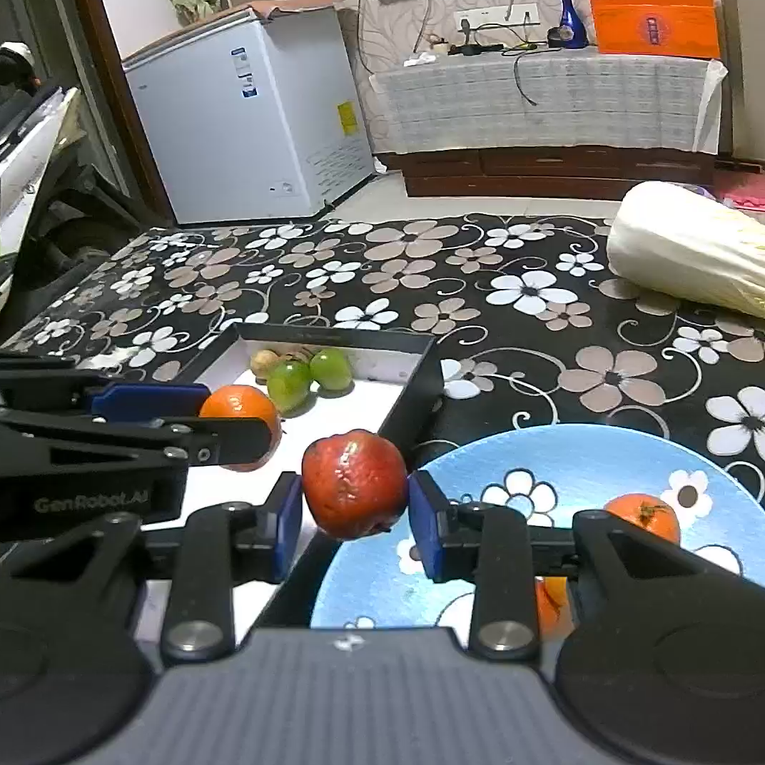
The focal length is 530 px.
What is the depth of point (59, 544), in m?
0.07
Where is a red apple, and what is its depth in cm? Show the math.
Location: (352, 474)
Edge pixels: (342, 434), (370, 534)
Size in pixels = √((370 − 342)² + (534 − 434)²) = 104 px
Actual size ≈ 2.8 cm
Distance from the camera = focal length × actual size / size in pixels = 530 × 2.8 / 104 = 14.3 cm
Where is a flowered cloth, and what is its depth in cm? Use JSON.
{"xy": [543, 338], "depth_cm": 37.0}
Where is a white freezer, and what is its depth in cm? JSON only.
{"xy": [245, 103], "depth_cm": 179.1}
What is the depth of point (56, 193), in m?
1.21
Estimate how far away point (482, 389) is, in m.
0.34
